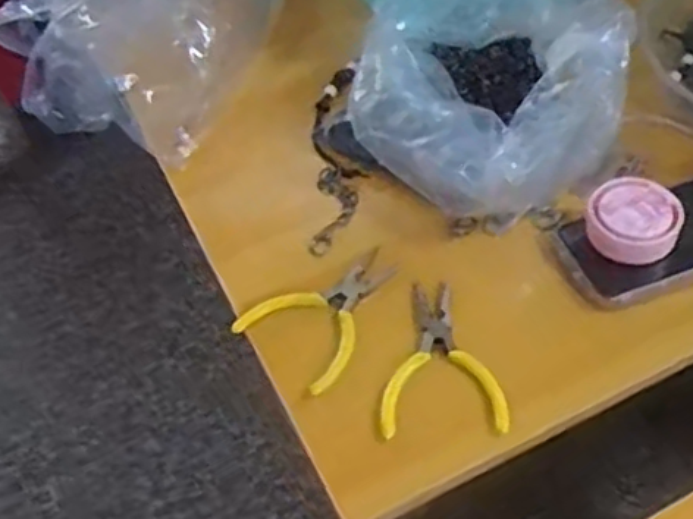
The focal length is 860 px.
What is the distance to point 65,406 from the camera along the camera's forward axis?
1113 mm

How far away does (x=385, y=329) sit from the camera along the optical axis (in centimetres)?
55.9

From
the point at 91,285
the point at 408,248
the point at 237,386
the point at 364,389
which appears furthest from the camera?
the point at 91,285

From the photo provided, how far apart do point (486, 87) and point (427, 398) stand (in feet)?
0.86

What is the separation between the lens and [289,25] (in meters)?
0.77

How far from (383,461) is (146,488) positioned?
0.61 metres

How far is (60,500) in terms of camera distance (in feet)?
3.38

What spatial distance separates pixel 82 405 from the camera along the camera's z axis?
1.11 meters

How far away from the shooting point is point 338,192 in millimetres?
642

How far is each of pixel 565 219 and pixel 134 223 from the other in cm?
82.6

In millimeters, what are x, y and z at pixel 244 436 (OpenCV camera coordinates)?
(-125, 218, 1058)

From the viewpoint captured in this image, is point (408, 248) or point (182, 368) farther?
point (182, 368)

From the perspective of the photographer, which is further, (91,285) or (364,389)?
(91,285)

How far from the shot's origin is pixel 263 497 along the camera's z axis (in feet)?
3.29

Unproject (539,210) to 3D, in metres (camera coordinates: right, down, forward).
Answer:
(0.137, -0.035, 0.603)

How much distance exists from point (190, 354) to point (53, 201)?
1.185 ft

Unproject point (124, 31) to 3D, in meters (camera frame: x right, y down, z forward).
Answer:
(-0.191, -0.197, 0.745)

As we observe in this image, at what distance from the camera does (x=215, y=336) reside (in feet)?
3.80

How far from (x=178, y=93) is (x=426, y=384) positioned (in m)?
0.34

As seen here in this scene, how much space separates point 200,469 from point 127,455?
0.10 m

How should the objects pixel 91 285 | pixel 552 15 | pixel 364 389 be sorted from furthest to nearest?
1. pixel 91 285
2. pixel 552 15
3. pixel 364 389

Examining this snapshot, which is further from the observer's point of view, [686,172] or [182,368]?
[182,368]

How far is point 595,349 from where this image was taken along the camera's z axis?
0.52m
